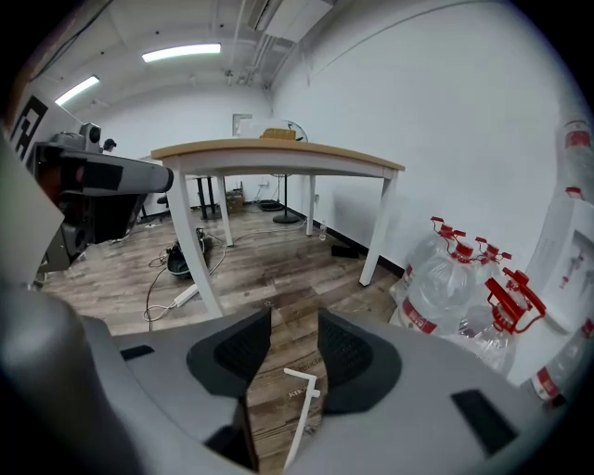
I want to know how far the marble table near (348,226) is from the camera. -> Not in view.
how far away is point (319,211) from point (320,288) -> 115.0 centimetres.
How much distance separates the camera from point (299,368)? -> 43.0 centimetres.
